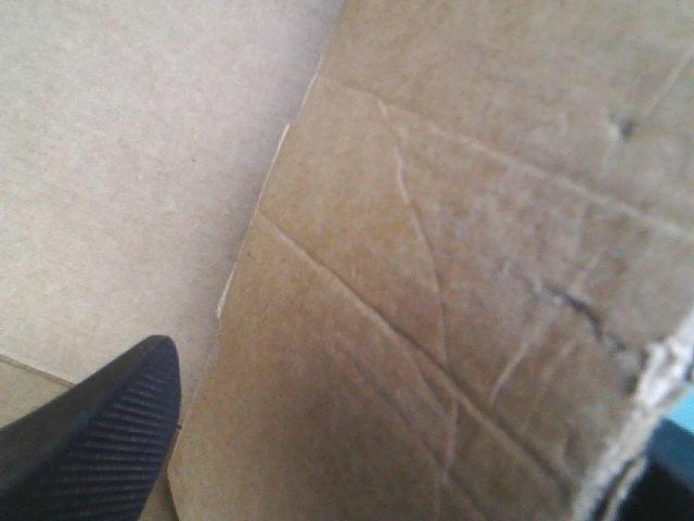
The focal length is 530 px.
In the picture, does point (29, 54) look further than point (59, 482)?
Yes

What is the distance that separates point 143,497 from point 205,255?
8.8cm

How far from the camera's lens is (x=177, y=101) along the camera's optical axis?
171mm

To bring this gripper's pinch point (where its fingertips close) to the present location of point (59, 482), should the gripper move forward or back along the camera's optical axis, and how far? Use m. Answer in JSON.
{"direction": "back", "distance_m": 0.048}

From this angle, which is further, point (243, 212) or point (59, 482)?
point (243, 212)

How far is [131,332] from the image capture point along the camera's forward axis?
0.623 feet

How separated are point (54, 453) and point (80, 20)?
0.463 feet

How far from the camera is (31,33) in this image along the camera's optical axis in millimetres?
170

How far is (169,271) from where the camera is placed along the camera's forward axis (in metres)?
0.184

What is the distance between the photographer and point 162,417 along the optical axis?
0.111m

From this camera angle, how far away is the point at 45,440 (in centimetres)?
7.7

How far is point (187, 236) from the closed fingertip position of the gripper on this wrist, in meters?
0.086

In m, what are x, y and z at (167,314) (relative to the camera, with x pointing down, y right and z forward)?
(0.027, -0.062, 0.187)

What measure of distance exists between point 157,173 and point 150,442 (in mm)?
96

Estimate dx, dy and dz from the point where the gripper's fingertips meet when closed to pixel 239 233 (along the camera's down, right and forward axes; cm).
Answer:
(-3.3, -3.7, 5.7)

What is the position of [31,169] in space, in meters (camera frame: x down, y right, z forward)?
(-0.022, -0.104, 0.180)

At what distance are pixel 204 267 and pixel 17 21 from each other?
96 millimetres

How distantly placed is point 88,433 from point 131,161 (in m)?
0.113

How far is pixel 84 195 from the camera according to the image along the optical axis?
18.0 centimetres

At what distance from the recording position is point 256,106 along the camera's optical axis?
0.554 feet

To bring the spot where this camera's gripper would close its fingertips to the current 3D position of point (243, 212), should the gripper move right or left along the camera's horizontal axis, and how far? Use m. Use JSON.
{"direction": "left", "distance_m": 0.035}

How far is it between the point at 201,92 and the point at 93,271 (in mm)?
73

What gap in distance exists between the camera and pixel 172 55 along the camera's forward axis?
168 millimetres

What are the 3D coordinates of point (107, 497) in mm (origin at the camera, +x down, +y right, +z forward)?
(44, -40, 90)
